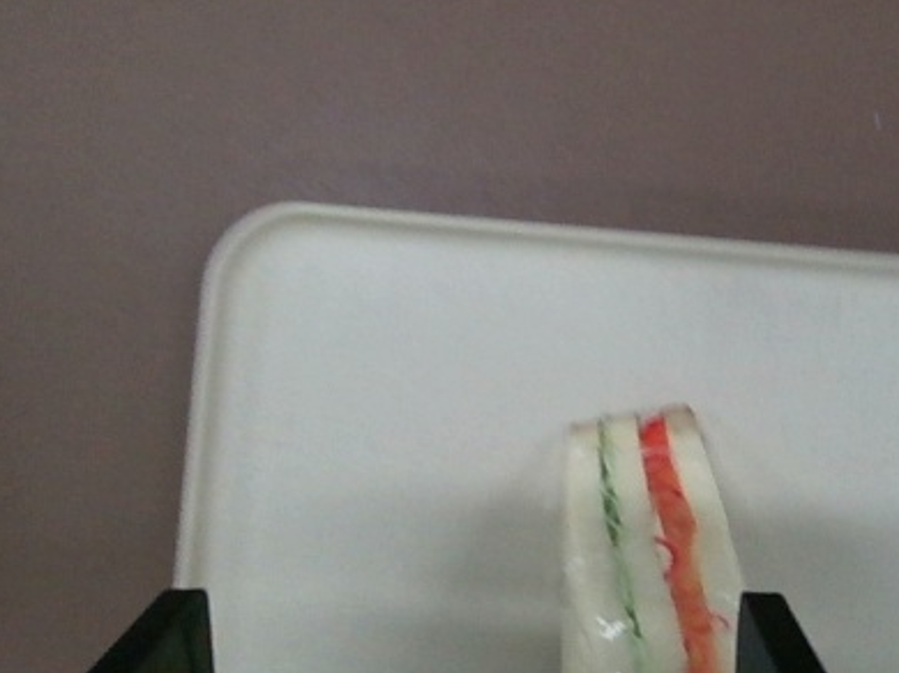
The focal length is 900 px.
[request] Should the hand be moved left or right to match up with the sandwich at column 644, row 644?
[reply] right
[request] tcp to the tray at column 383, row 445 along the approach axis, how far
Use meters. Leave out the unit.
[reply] 0.162
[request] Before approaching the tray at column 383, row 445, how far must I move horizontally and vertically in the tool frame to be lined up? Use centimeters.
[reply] 4.7 left, 2.1 down
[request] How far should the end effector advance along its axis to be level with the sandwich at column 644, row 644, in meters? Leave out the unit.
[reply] 0.109
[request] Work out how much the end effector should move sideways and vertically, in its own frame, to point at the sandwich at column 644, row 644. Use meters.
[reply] 0.043 right, 0.070 down
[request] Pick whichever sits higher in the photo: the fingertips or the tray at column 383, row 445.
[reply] the tray at column 383, row 445
